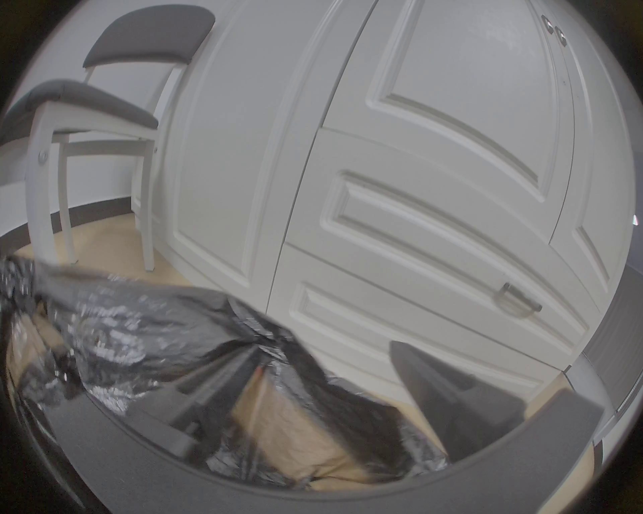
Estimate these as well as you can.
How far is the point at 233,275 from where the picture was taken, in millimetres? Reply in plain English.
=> The range from the camera to the point at 233,275 is 352 mm.
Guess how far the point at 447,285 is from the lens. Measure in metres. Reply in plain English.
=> From where the picture was taken, the point at 447,285 is about 0.218 m away.
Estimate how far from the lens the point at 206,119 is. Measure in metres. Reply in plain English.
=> The point at 206,119 is at a depth of 0.264 m.
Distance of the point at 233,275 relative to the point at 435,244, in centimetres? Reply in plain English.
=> The Euclidean distance from the point at 435,244 to the point at 233,275 measures 37.9 cm.
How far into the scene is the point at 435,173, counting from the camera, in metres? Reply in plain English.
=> Measured from the camera, the point at 435,173 is 0.184 m away.
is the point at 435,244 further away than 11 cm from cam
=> Yep.
